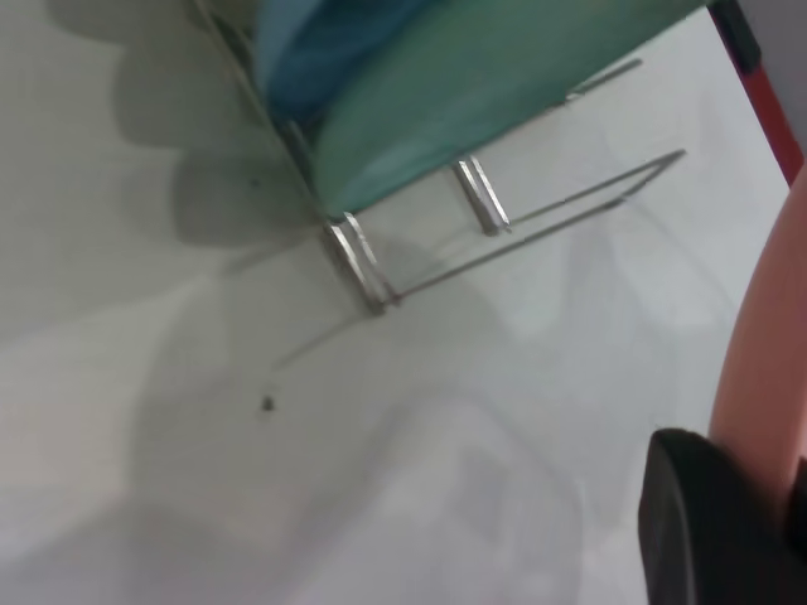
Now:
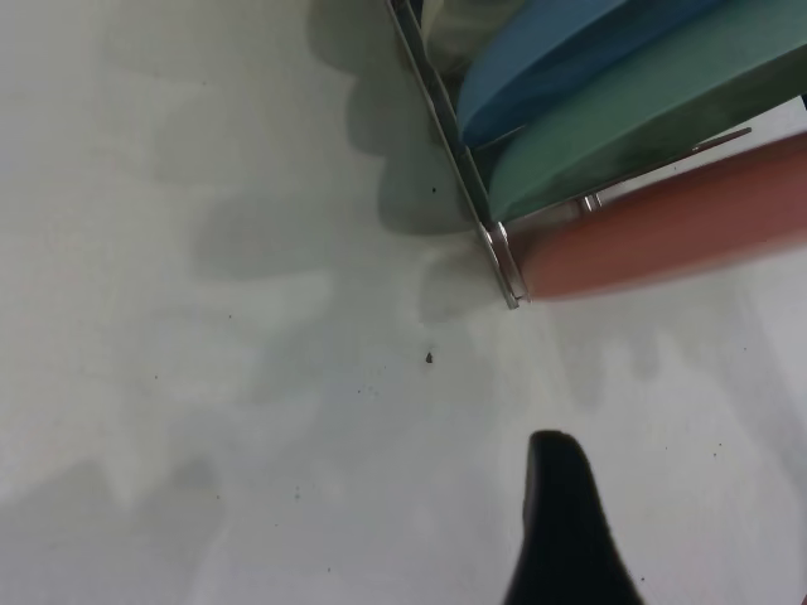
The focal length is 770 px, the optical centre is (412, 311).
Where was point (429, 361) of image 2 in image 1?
[269, 408]
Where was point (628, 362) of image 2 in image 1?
[533, 351]
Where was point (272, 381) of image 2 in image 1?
[30, 484]
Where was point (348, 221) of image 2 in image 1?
[130, 241]
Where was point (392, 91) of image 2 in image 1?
[179, 57]
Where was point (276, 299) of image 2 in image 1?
[25, 368]
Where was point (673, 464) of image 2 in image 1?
[598, 459]
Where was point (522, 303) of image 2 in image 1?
[389, 308]
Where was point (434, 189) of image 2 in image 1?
[255, 180]
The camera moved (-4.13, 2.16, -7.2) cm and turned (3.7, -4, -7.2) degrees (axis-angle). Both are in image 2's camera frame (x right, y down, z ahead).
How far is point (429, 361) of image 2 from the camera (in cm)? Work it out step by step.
Same point in image 1: (269, 408)
Lens distortion: small
With the camera's turn undone = (269, 408) rotated by (-3.7, 4, 7.2) degrees = (309, 442)
Disparity in x = 309 - 429 = -120 px
Pixels from centre = 309 - 412 = -103 px
Depth = (focal length * move right - pixels from centre * move ahead) / disparity = (770 * (-4.13) - (-103) * (-7.2)) / (-120) = (-3180.1 - 741.6) / (-120) = -3921.7 / (-120) = 32.7 cm
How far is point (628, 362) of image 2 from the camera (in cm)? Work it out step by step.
Same point in image 1: (533, 351)
Lens distortion: small
With the camera's turn undone = (533, 351) rotated by (-3.7, 4, 7.2) degrees = (580, 420)
Disparity in y = 420 - 362 = 58 px
Pixels from centre = 420 - 311 = 109 px
Depth = (focal length * move down - pixels from centre * move ahead) / disparity = (770 * 2.16 - 109 * (-7.2)) / 58 = (1663.2 - (-784.8)) / 58 = 2448 / 58 = 42.2 cm
